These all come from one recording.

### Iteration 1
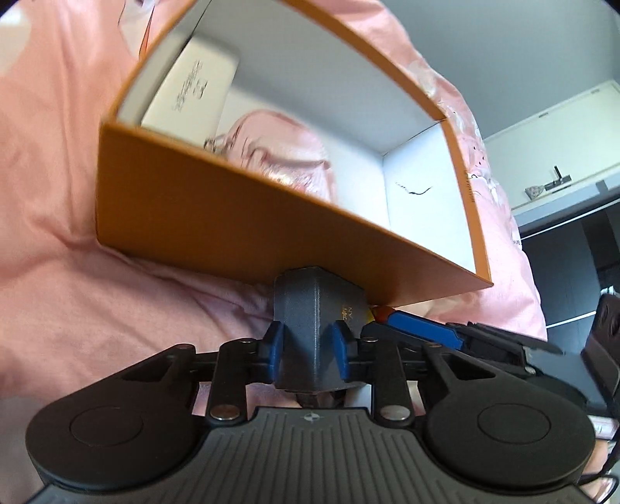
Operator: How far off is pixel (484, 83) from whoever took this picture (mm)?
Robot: 1651 mm

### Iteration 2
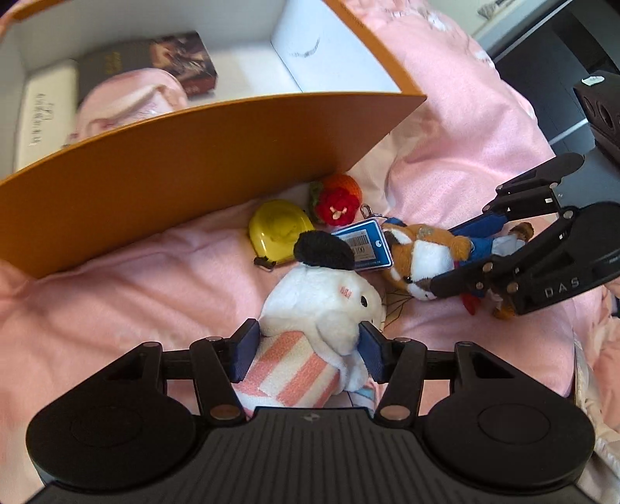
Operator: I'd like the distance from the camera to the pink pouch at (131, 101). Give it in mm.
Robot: 142 mm
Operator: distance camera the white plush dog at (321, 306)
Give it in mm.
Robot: 144 mm
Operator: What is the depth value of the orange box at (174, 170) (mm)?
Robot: 138 mm
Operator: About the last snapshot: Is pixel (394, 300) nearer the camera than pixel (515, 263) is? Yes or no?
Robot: no
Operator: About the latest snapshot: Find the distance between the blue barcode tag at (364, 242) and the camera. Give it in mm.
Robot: 202 mm
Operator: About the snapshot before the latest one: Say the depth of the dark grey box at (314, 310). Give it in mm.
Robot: 151 mm
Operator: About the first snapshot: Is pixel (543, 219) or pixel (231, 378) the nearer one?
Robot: pixel (231, 378)
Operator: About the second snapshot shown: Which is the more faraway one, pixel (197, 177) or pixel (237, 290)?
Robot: pixel (237, 290)
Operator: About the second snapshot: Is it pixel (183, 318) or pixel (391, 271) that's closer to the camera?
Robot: pixel (183, 318)
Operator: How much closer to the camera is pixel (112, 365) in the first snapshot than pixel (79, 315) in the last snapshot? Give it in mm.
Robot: 29 mm
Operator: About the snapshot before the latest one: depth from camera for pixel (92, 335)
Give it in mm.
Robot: 104 mm
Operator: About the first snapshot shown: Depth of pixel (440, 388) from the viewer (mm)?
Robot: 71 mm
